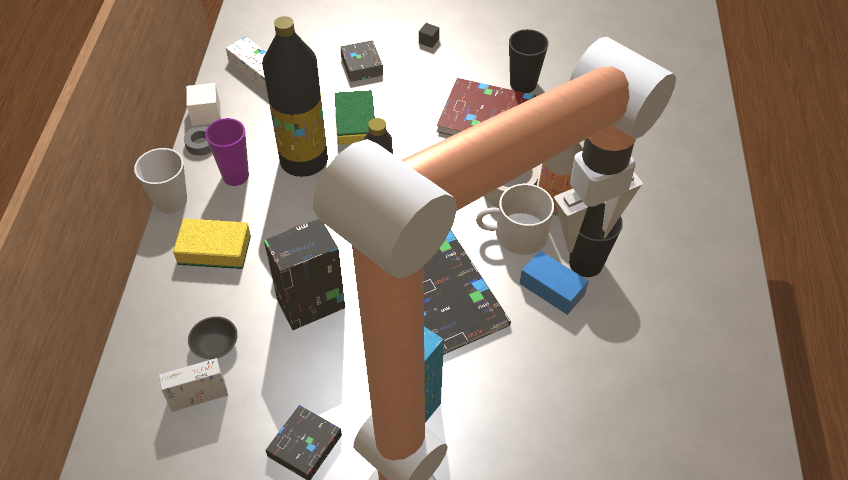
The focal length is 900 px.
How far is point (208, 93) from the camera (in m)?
1.662
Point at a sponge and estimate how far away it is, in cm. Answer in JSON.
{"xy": [353, 115], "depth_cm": 166.2}
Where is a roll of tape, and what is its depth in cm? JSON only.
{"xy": [194, 136], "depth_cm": 165.4}
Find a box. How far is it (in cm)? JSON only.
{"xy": [306, 273], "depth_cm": 132.0}
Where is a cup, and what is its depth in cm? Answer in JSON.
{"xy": [593, 250], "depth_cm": 140.8}
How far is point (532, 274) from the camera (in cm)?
143.4
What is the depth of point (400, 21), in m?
1.873
